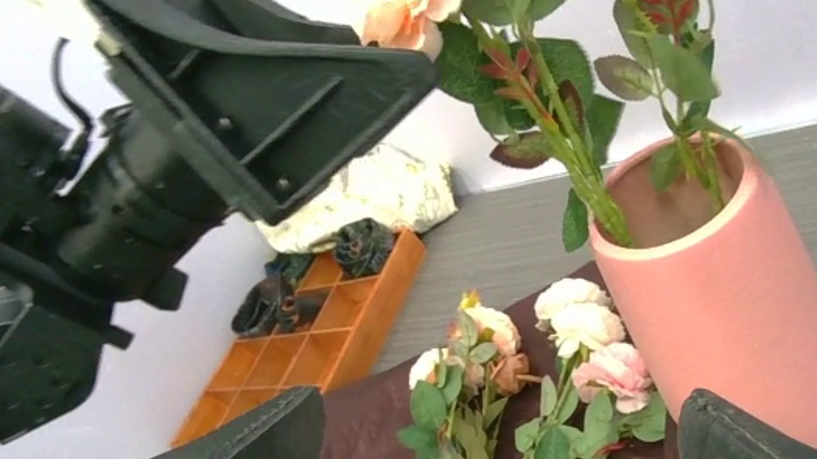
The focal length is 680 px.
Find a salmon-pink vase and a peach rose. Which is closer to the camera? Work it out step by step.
Salmon-pink vase: pixel (716, 288), depth ~ 30.2 cm
Peach rose: pixel (615, 371), depth ~ 56.0 cm
Comparison: 30.2 < 56.0
Closer to the camera: salmon-pink vase
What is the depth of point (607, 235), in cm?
32.9
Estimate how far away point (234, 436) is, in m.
0.111
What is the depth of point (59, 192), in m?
0.294
